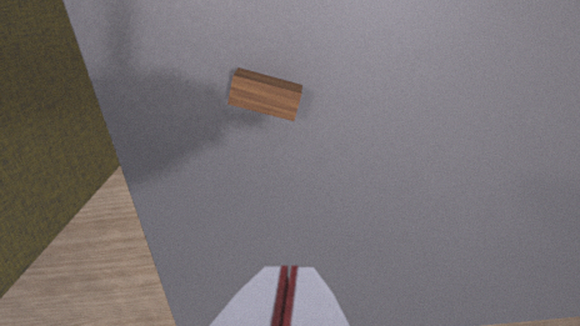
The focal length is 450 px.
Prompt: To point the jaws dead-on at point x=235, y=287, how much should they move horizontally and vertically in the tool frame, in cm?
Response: Left 9.7 cm, down 25.5 cm

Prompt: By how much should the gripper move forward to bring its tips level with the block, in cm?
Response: 26.8 cm

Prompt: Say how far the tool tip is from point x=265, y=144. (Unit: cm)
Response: 31.1 cm

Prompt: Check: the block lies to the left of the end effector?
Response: Yes

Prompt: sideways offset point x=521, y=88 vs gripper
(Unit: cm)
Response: Right 18.9 cm

